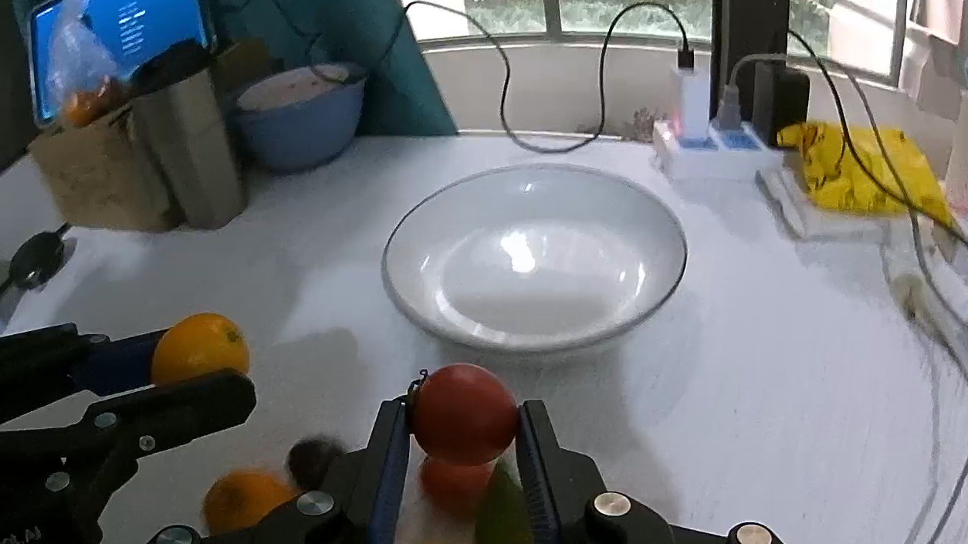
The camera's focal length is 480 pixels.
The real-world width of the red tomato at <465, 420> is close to 0.03 m.
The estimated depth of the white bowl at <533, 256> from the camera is 0.30 m.
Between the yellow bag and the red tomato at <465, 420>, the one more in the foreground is the red tomato.
